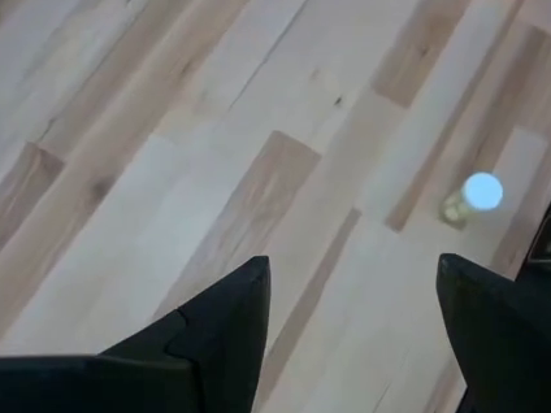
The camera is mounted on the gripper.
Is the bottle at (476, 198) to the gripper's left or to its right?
Right, judging by the image.
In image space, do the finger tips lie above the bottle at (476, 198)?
No.
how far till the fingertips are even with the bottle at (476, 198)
Still 6.9 inches.
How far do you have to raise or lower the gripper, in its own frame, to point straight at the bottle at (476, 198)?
Move the gripper 1.6 inches down.
